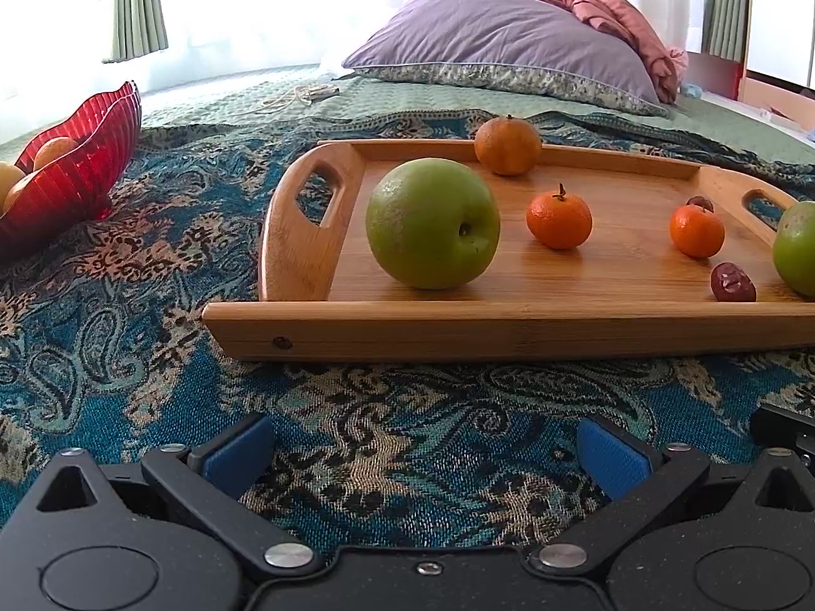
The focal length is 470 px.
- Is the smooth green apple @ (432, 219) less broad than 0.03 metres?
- no
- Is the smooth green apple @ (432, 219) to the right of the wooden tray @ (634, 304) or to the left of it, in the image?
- left
